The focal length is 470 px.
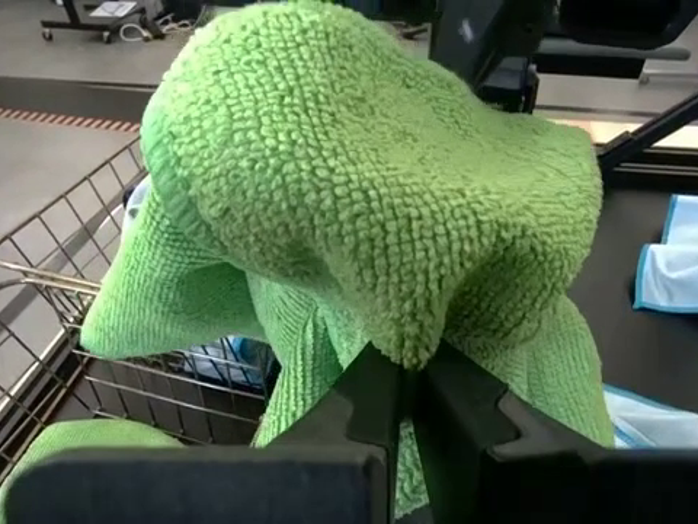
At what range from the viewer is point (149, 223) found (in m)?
0.114

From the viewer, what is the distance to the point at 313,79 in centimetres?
9.0

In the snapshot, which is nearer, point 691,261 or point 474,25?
point 474,25

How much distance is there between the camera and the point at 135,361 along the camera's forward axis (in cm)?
40.8

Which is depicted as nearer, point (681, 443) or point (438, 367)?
point (438, 367)

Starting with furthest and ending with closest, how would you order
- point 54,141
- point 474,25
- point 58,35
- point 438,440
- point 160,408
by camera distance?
point 58,35, point 54,141, point 160,408, point 474,25, point 438,440

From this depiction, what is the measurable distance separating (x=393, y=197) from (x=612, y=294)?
439mm

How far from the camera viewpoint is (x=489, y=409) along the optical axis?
0.220 ft

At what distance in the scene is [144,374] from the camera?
0.399 m

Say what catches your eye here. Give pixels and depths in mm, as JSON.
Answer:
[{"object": "green towel", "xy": [404, 347], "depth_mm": 86}, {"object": "lobe", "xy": [169, 304], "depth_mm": 131}]

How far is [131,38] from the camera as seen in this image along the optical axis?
382.3 cm

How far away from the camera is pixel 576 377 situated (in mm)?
121

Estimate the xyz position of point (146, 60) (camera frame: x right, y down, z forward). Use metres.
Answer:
(-1.480, -1.470, 3.471)

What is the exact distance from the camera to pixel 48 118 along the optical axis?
9.226ft

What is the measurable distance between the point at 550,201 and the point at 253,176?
5.9 centimetres

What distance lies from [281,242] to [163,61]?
3887 mm

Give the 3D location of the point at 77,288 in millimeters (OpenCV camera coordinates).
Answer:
(-174, 17, 305)

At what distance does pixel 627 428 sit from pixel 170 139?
1.126 feet
